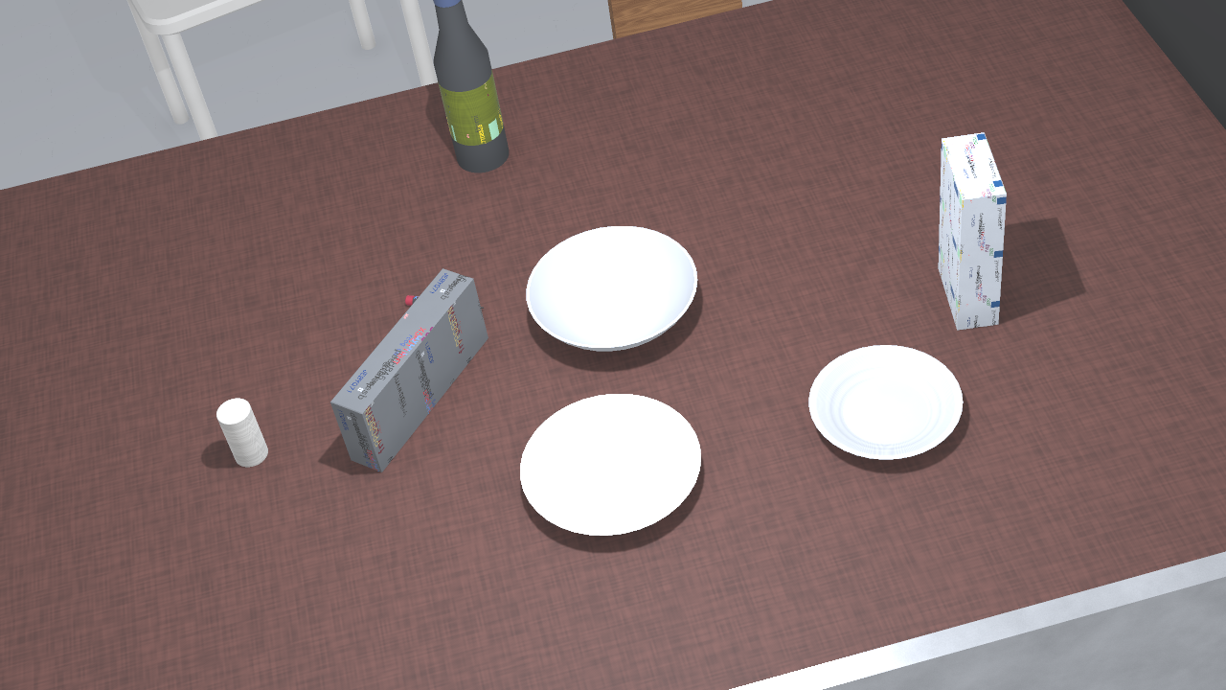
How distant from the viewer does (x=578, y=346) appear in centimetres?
166.8

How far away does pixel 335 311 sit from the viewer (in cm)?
179.7

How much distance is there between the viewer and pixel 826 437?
5.172 feet

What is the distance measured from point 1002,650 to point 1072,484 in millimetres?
339

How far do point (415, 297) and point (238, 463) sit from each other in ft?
0.841

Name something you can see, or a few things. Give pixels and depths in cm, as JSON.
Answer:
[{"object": "bowl", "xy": [611, 287], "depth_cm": 176.7}, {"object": "plate", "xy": [610, 464], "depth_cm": 160.6}]

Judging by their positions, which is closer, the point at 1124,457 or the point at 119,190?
the point at 1124,457

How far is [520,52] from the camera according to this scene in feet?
10.543

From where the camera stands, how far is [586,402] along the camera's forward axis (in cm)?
163.9

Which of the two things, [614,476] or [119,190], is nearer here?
[614,476]

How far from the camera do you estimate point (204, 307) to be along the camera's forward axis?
1826mm

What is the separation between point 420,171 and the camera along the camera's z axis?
1.938 meters

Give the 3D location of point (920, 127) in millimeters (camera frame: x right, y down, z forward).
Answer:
(338, -238, 1886)

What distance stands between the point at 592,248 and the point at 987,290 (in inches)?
16.00

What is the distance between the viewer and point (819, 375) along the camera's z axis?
163.0 centimetres

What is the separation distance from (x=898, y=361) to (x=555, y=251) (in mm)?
373

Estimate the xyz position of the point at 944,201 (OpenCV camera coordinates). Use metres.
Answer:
(0.317, -0.137, 1.641)

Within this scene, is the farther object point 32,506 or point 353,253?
point 353,253
